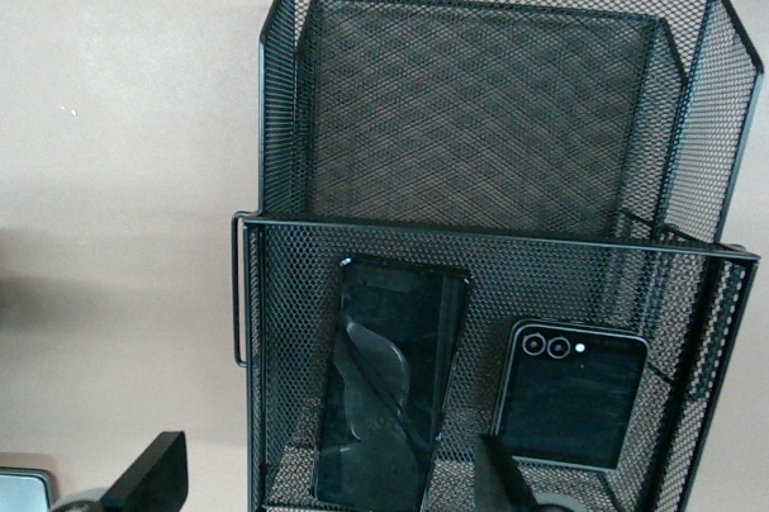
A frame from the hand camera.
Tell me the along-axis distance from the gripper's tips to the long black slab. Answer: ~4.4 inches
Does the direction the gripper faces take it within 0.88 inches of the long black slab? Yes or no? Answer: No
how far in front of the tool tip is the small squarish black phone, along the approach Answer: ~3.8 inches
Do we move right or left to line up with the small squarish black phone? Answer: Right
